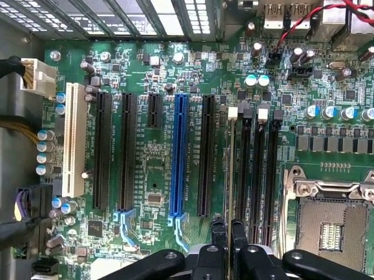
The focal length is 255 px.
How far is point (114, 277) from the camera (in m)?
0.085
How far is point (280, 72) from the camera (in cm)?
18.9
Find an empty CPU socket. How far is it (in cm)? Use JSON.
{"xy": [333, 225], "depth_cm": 18.6}
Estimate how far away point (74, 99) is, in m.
0.186
